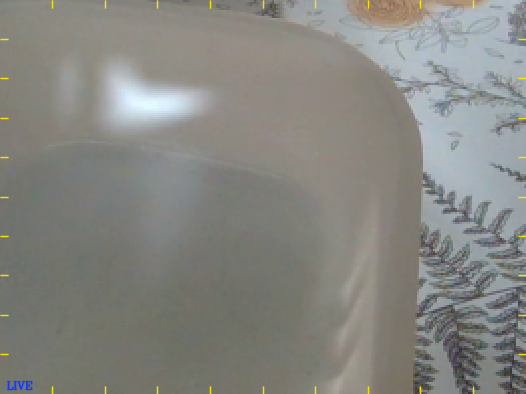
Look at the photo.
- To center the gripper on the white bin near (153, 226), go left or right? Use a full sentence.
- To center on the white bin near (153, 226), the arm must translate left.
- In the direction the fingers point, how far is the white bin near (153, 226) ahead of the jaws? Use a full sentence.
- Along the tool axis, the white bin near (153, 226) sits beyond the tool tip by 9.3 centimetres.
